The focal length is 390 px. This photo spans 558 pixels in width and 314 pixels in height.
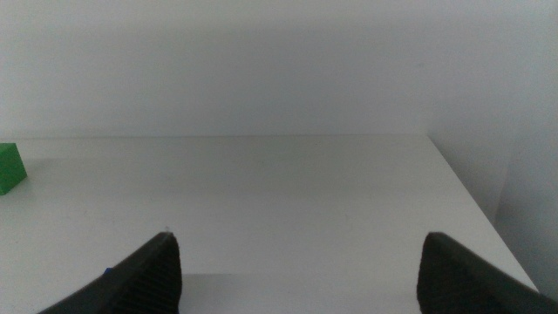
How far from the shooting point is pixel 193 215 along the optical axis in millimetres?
463

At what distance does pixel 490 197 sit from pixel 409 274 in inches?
17.48

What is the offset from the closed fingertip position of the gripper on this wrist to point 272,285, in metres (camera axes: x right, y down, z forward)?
(-0.013, 0.087, 0.243)

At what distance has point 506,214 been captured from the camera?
0.69m

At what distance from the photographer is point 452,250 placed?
10.1 centimetres

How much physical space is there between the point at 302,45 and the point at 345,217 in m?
0.29

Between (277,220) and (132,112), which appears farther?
(132,112)

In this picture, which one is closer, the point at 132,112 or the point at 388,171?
the point at 388,171

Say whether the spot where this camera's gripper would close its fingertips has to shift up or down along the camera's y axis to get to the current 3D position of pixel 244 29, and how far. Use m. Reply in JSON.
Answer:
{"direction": "up", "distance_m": 0.227}

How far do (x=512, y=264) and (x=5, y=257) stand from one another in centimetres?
50.2

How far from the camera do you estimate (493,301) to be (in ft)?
0.27

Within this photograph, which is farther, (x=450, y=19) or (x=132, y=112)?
(x=132, y=112)

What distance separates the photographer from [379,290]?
35.7 cm

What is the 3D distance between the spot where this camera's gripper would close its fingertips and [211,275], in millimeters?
275

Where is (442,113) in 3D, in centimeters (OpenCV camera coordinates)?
(27.3, -7.1, 66.3)

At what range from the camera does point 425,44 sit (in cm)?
61.3

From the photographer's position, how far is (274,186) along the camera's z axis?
523mm

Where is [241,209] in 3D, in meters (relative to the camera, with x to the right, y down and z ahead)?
(-0.045, 0.064, 0.474)

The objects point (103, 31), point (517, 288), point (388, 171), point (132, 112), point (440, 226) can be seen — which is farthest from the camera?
point (132, 112)

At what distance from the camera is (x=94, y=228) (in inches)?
17.40

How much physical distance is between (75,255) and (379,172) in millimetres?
388

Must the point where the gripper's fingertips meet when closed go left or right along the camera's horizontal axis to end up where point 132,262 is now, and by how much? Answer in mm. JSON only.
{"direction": "left", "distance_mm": 42}

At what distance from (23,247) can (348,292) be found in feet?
1.10

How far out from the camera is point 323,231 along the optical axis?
43.5cm

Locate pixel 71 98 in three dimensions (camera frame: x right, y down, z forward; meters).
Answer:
(-0.348, -0.095, 0.662)

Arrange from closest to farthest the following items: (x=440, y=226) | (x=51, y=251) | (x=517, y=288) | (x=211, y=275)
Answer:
1. (x=517, y=288)
2. (x=211, y=275)
3. (x=51, y=251)
4. (x=440, y=226)

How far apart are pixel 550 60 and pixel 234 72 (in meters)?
0.48
